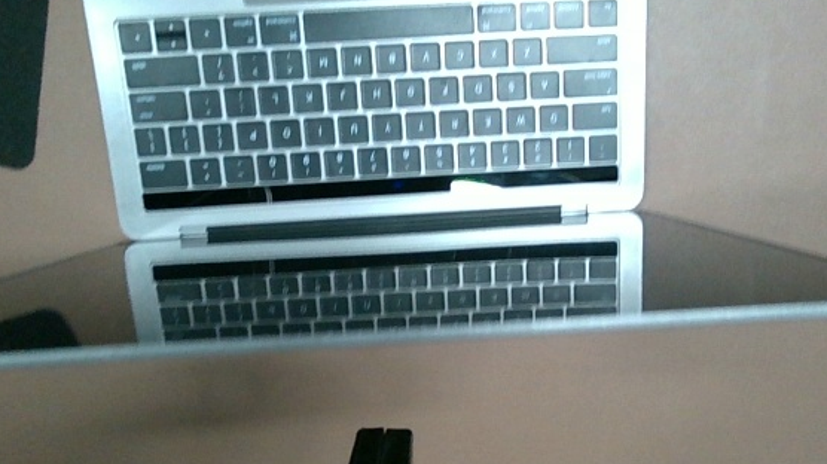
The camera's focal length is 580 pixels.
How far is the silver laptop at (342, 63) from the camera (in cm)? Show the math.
Actual size: about 30.2 cm
Opposite edges: (95, 63), (644, 63)
Size in pixels = 644 - 95 = 549 px
Distance from the camera = focal length * actual size / size in pixels = 580 * 30.2 / 549 = 31.9 cm
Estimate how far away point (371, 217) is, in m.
0.332
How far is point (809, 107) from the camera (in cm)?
33.4
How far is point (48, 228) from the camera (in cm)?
33.2
